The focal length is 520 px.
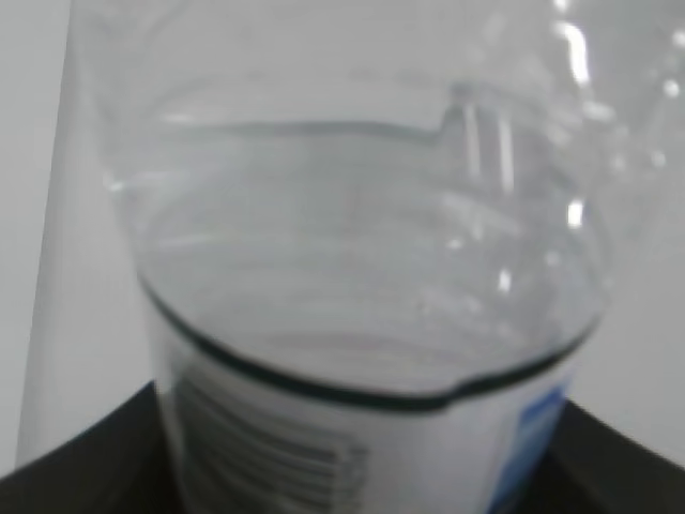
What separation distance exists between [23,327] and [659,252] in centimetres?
42.9

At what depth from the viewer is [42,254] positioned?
37.7 cm

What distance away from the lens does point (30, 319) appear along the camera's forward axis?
366 mm

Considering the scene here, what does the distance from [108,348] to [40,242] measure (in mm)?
93

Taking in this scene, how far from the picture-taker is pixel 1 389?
353 millimetres

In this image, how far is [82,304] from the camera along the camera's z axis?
369 millimetres

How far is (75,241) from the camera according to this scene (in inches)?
14.87

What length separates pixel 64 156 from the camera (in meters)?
0.387

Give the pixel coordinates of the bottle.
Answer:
(363, 268)

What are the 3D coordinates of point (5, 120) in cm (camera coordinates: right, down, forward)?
(-25.3, -8.8, 39.5)

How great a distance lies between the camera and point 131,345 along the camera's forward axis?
361 mm

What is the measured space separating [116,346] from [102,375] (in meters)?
0.021

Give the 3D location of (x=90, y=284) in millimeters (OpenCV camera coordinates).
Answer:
(-179, 33, 372)

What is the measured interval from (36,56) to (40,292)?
0.588ft

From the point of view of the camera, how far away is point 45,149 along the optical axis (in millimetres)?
390
